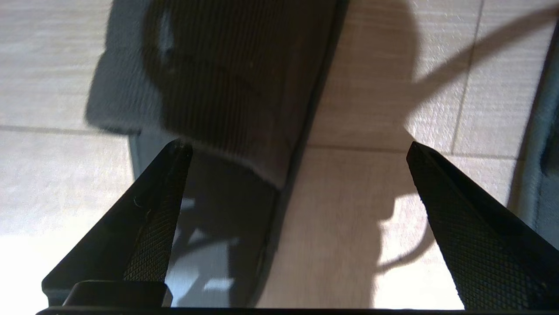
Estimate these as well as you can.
<question>What's the distance from my viewpoint to pixel [36, 194]?</question>
<answer>16.1 centimeters</answer>
<question>Estimate, in the real 3D scene, the distance from pixel [48, 148] to pixel [309, 233].</question>
<answer>15.4 centimeters</answer>
<question>Give me the range from the camera to pixel [309, 233].</question>
<answer>16.5 centimeters</answer>
